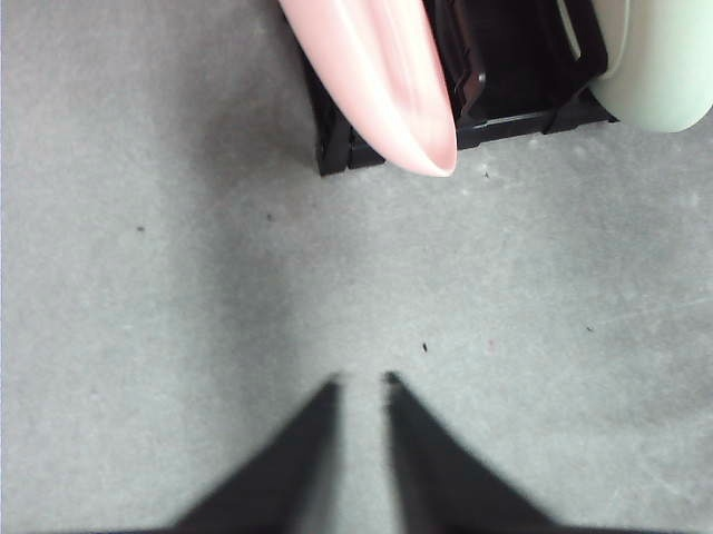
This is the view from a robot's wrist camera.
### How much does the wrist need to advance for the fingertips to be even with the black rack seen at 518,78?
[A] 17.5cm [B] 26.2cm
[B] 26.2cm

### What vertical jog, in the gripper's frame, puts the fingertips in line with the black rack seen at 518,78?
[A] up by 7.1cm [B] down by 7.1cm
[A] up by 7.1cm

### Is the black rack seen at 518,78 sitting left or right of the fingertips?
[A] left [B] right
[B] right

